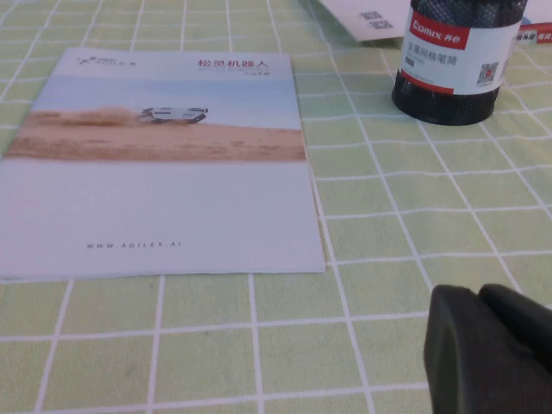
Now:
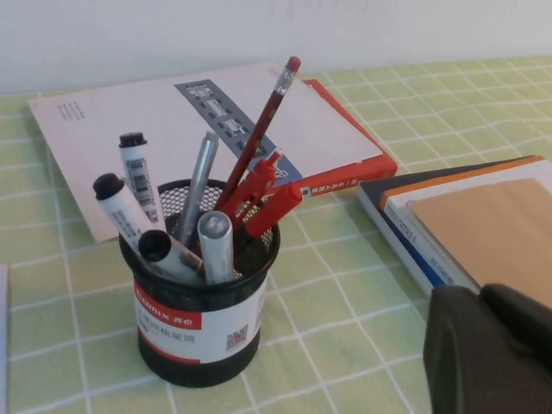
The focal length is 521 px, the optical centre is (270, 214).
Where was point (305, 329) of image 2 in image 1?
[535, 109]
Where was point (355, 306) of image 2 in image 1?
out of view
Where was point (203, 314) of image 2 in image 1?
[471, 30]
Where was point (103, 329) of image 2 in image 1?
[364, 90]
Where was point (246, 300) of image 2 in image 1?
[506, 28]
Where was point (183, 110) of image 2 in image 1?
out of view
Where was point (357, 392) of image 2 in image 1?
out of view
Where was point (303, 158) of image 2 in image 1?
[530, 14]
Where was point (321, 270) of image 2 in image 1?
[548, 81]
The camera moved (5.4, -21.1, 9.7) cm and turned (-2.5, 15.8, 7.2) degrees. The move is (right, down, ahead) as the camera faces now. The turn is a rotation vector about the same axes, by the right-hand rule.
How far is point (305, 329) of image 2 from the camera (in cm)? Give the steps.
In image 1: (535, 109)
Lens distortion: small
Corrected for the turn = (535, 109) rotated by (2.5, -15.8, -7.2) degrees = (360, 74)
Disparity in y = 74 - 329 = -255 px
Pixels from centre = 74 - 214 = -140 px
Depth = (focal length × move down - pixels from centre × move ahead) / disparity = (521 × (-21.1) - (-140) × 9.7) / (-255) = (-10993.1 - (-1358)) / (-255) = -9635.1 / (-255) = 37.8 cm
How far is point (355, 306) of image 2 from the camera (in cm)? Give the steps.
In image 1: out of view, so can't triangulate
Estimated depth ≈ 39.8 cm
